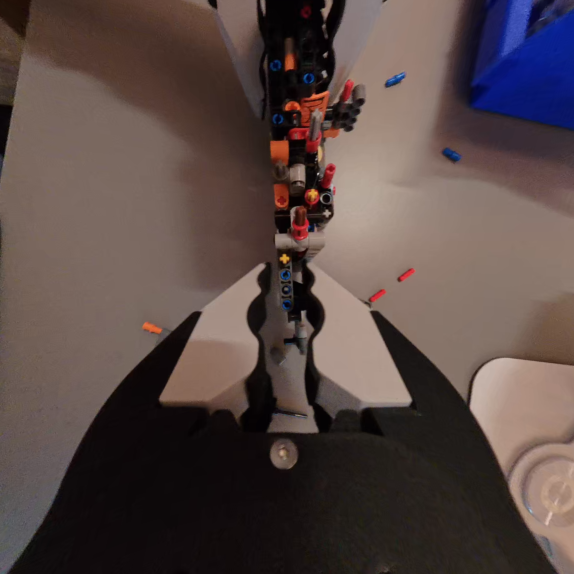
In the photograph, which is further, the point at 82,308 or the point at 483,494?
the point at 82,308

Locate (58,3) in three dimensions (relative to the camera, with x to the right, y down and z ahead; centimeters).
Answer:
(-19.4, -24.1, 20.5)

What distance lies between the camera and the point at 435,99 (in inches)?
8.52

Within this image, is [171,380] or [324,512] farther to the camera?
[171,380]

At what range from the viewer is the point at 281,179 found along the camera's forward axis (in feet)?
0.380

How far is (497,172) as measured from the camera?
0.220 metres

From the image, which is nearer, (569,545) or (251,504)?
(251,504)

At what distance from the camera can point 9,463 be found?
0.212m

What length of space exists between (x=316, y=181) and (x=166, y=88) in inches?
7.46

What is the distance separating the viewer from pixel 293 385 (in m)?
0.219

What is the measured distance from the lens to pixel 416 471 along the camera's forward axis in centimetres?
4.7

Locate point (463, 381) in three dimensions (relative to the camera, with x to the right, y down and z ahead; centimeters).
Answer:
(16.3, 8.7, 22.3)

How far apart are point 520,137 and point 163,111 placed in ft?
1.052

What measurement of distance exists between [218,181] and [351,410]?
212 millimetres

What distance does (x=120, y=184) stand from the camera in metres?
0.211

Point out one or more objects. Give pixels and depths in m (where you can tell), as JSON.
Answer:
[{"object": "clear plastic lid", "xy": [552, 491]}, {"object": "orange pin", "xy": [152, 327], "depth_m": 0.208}, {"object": "assembly", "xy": [301, 149], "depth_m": 0.113}]

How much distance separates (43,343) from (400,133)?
1.204ft

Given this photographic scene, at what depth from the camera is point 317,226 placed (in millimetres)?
131
